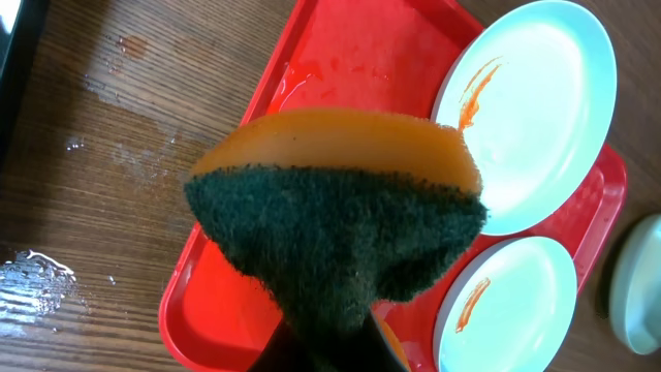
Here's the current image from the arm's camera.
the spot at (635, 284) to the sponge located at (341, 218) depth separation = 36.4 centimeters
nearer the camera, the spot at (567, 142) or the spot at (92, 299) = The spot at (92, 299)
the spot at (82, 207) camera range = 18.4 centimeters
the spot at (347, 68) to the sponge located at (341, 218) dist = 18.1 centimeters
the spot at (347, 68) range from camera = 22.5 centimeters
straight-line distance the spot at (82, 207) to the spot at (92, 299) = 5.7 centimeters
